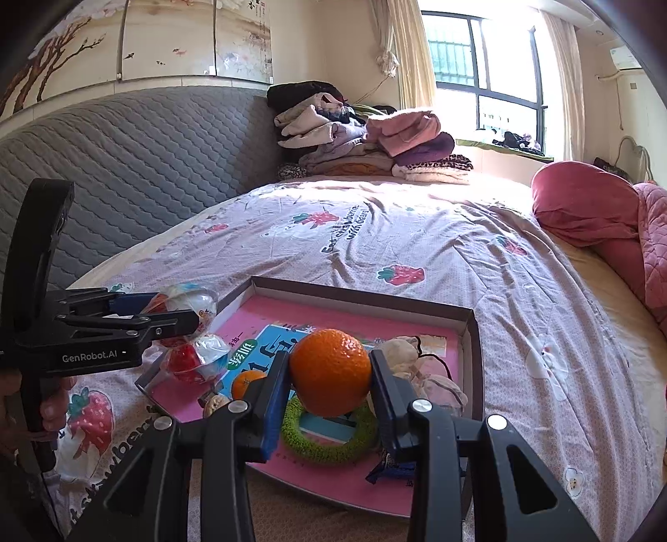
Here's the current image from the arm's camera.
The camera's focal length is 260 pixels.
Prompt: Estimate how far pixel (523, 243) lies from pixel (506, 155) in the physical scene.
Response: 2.372 m

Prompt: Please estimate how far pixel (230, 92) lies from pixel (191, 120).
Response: 0.336 m

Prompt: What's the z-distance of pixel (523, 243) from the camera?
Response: 0.447 m

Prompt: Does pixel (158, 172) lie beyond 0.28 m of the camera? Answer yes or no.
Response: yes

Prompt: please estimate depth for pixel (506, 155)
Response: 2.003 m

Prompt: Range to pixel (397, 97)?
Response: 2.118 m

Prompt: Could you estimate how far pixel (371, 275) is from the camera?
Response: 0.393 m

